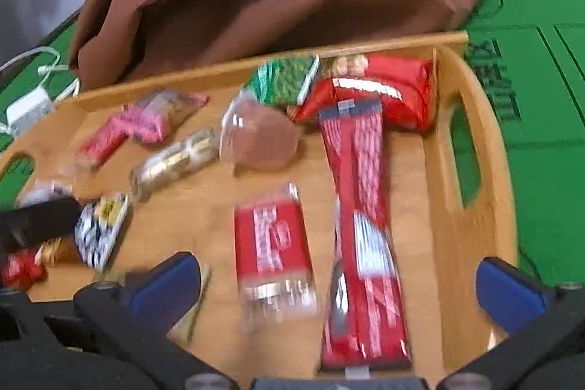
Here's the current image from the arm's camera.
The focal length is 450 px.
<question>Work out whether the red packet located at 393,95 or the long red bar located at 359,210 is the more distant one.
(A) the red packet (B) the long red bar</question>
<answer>A</answer>
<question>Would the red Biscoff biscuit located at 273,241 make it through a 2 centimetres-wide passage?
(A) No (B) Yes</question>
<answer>A</answer>
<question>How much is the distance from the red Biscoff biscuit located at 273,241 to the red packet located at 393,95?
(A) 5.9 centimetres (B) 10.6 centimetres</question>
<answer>B</answer>
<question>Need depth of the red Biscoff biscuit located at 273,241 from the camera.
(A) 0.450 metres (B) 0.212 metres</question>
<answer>B</answer>
